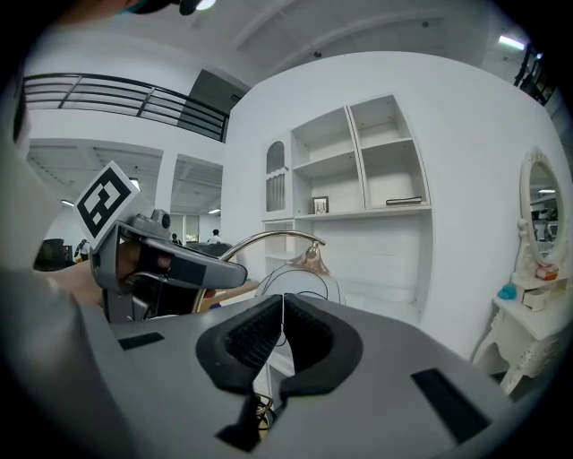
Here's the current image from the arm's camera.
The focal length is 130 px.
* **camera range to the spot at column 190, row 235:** 159.3 in
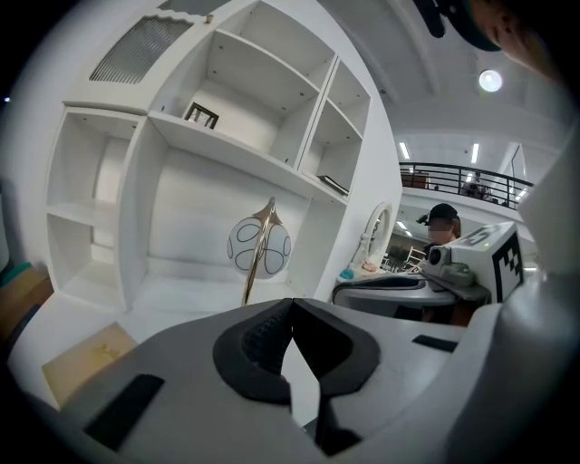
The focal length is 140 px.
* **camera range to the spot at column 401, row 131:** 125.2 in
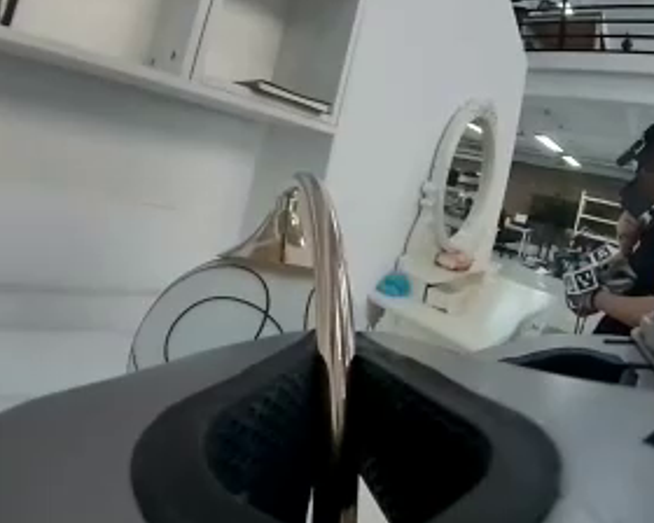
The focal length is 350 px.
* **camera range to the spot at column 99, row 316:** 27.2 in
